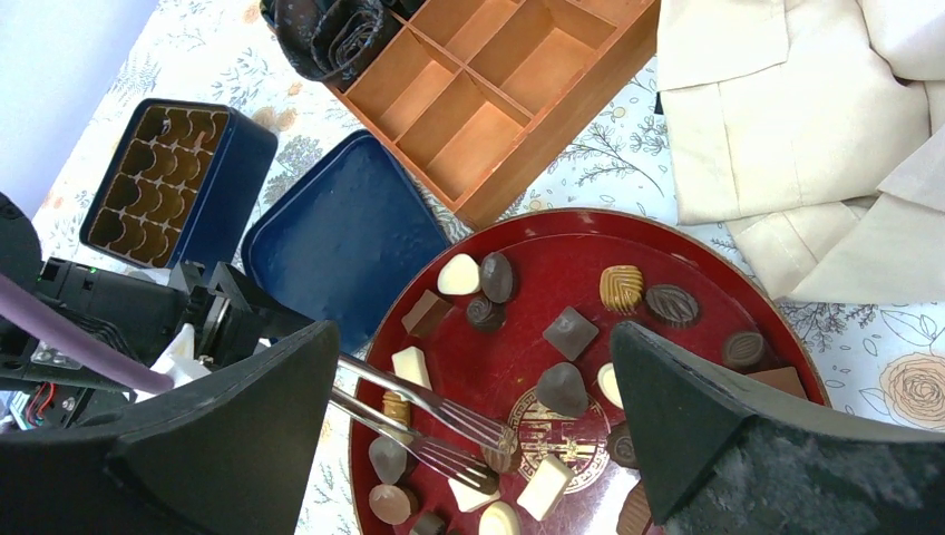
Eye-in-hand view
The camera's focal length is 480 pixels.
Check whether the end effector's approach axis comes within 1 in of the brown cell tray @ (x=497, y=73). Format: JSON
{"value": false}
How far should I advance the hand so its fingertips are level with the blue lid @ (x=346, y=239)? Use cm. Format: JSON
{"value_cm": 22.5}
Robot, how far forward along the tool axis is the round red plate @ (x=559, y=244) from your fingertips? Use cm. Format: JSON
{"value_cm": 15.7}
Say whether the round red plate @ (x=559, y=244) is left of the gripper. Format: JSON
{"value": false}
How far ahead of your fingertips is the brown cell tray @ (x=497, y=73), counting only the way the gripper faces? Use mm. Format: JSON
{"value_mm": 301}
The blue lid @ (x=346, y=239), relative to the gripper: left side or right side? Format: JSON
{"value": "left"}
